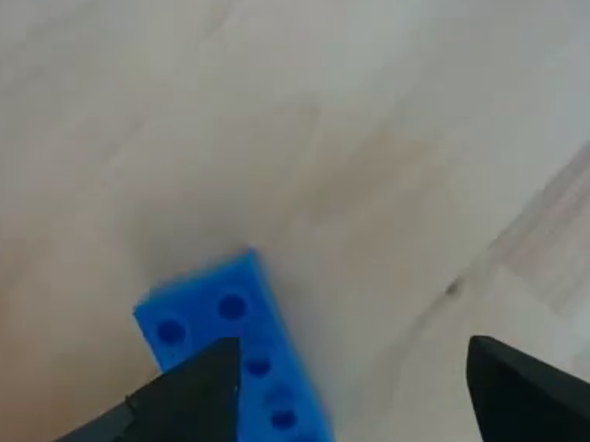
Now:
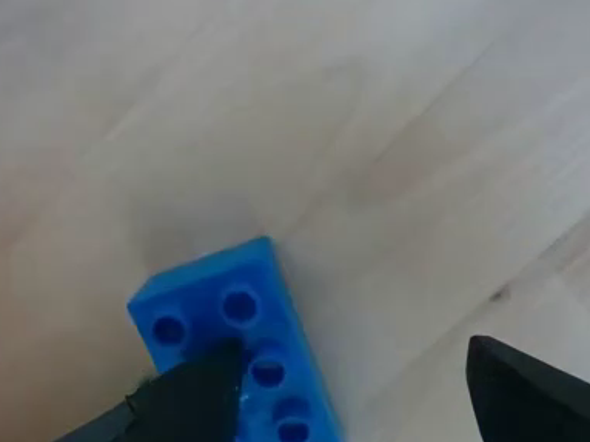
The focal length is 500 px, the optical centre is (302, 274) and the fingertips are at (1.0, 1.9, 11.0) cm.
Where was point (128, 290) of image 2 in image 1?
[132, 300]
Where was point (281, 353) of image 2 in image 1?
[268, 347]
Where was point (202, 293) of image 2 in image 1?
[199, 297]
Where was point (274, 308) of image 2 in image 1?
[262, 308]
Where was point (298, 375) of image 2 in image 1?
[284, 366]
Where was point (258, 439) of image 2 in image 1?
[252, 426]
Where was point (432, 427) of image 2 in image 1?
[408, 411]
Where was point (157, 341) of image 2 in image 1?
[161, 341]
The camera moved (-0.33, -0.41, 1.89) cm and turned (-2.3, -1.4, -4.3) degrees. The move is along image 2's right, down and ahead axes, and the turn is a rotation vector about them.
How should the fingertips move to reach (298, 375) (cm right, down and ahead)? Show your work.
In image 1: (284, 366)
Lens distortion: small
Corrected for the turn = (284, 366) rotated by (2.3, 1.4, 4.3) degrees = (290, 344)
Parallax in y = 344 - 375 = -31 px
Pixels from centre = 344 - 274 = 70 px
Depth = (focal length * move down - pixels from centre * move ahead) / parallax = (500 * (-0.41) - 70 * 1.89) / (-31) = (-205 - 132.3) / (-31) = -337.3 / (-31) = 10.9 cm
Right of the camera = (x - centre x) * depth / focal length = (298 - 302) * 10.9 / 500 = -0.1 cm
Down from the camera = (y - centre y) * depth / focal length = (375 - 274) * 10.9 / 500 = 2.2 cm
Offset = (right, down, depth) - fingertips = (-0.1, 2.2, 10.9) - (1.0, 1.9, 11.0) = (-1.1, 0.3, -0.1) cm
Between the fingers? yes
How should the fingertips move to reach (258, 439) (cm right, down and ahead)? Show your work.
In image 1: (252, 426)
Lens distortion: small
Corrected for the turn = (252, 426) rotated by (2.3, 1.4, 4.3) degrees = (254, 400)
Parallax in y = 400 - 439 = -39 px
Pixels from centre = 400 - 274 = 126 px
Depth = (focal length * move down - pixels from centre * move ahead) / parallax = (500 * (-0.41) - 126 * 1.89) / (-39) = (-205 - 238.14) / (-39) = -443.14 / (-39) = 11.4 cm
Right of the camera = (x - centre x) * depth / focal length = (258 - 302) * 11.4 / 500 = -1.0 cm
Down from the camera = (y - centre y) * depth / focal length = (439 - 274) * 11.4 / 500 = 3.8 cm
Offset = (right, down, depth) - fingertips = (-1.0, 3.8, 11.4) - (1.0, 1.9, 11.0) = (-2.0, 1.9, 0.4) cm
Between the fingers? no
